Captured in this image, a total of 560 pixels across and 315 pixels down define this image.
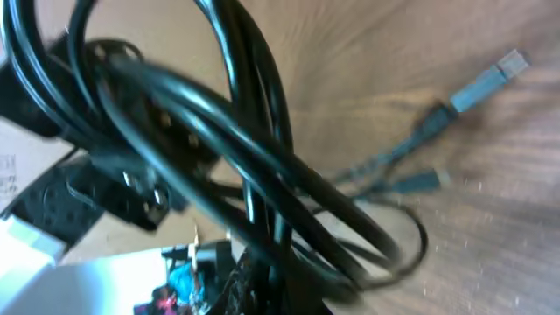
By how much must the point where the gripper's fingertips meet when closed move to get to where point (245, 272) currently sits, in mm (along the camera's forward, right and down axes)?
(-23, -8, -5)

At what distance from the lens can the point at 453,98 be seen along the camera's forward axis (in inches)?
7.48

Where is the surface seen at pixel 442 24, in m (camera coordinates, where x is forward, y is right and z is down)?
(0.196, 0.114, -0.092)

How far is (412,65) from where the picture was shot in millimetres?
221

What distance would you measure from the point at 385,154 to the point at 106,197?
22.1 centimetres

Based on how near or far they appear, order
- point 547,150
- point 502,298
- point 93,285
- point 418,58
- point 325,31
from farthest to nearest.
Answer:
1. point 93,285
2. point 325,31
3. point 418,58
4. point 502,298
5. point 547,150

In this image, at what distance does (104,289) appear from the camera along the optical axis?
3.46 m

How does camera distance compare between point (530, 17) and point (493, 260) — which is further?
point (493, 260)

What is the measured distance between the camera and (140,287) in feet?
11.87

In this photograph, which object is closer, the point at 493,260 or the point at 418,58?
the point at 493,260

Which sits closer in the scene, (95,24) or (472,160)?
(472,160)

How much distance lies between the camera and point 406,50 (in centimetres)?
22.5

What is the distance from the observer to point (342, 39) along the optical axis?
300 mm

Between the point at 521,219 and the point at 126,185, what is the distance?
0.24 m

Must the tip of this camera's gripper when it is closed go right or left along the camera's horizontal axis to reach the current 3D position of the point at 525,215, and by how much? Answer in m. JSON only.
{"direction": "right", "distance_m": 0.140}

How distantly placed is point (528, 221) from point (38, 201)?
33.9 centimetres

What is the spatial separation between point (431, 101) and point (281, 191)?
17.8cm

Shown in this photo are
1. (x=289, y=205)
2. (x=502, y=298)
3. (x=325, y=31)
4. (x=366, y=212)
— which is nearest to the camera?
(x=289, y=205)

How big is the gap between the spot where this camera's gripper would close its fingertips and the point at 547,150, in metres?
0.16

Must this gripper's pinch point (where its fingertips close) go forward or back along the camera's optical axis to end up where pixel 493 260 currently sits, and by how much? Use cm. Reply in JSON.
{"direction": "forward", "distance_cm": 8.1}

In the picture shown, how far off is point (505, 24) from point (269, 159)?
174 mm

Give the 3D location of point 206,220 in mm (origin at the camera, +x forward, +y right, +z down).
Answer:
(897, -224, 206)

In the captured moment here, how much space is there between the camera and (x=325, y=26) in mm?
330

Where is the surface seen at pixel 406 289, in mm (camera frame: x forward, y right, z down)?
(244, 111, 115)

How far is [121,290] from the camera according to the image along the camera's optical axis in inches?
139.17

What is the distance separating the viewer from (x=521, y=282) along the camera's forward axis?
0.16 meters

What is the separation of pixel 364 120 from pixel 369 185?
64mm
